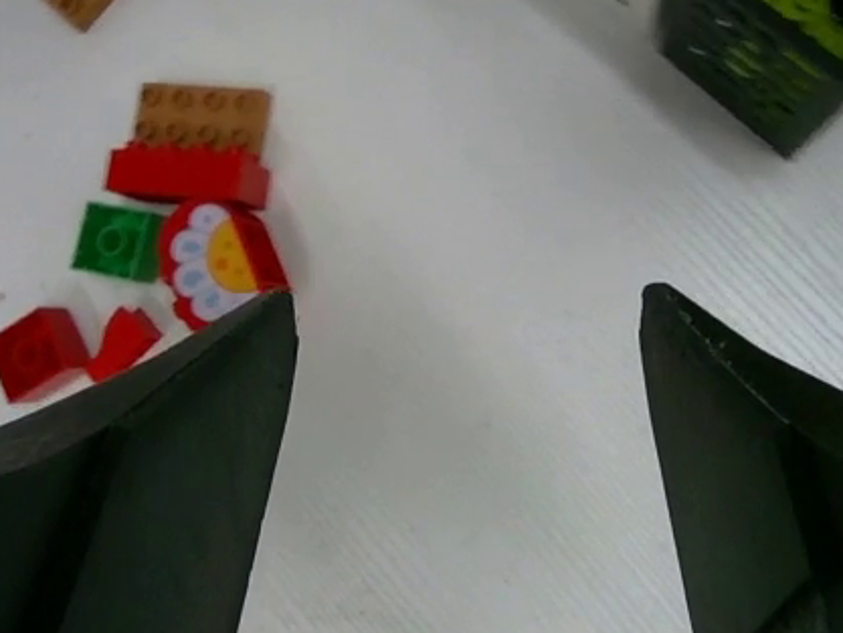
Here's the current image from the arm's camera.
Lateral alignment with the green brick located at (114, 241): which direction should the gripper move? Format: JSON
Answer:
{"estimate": "left"}
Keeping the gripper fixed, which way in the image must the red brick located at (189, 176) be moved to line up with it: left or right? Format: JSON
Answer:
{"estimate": "right"}
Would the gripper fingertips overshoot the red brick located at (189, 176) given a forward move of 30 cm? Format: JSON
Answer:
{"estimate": true}
